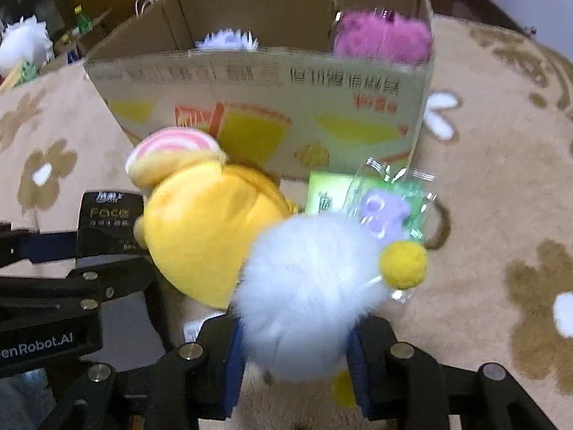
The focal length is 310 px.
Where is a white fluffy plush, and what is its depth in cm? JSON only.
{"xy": [308, 297], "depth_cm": 9.3}
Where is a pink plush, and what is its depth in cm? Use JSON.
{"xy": [378, 37], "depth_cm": 13.9}
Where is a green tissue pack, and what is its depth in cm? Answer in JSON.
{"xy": [330, 193], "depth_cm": 19.0}
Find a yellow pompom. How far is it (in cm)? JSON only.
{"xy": [404, 264], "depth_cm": 8.3}
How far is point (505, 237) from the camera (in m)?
0.192
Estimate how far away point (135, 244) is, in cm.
16.2
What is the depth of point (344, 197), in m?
0.187
